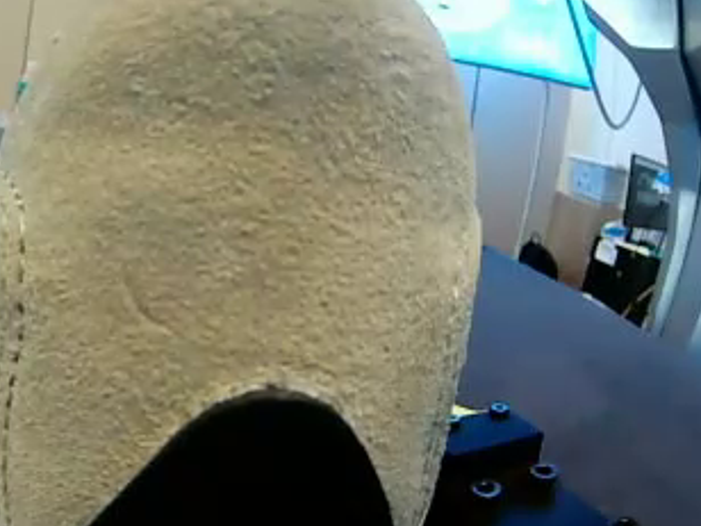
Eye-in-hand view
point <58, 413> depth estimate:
0.05 m
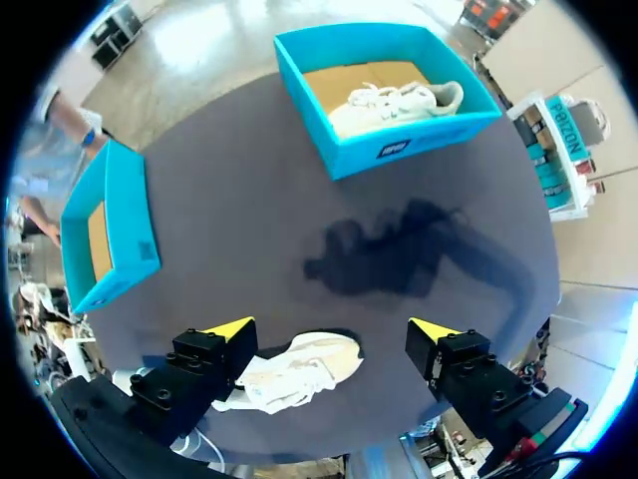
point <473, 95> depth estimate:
0.30 m
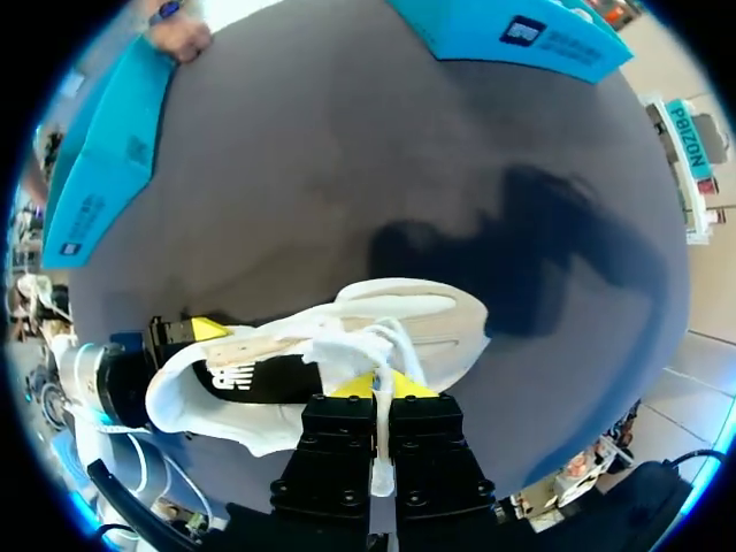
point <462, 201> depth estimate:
0.21 m
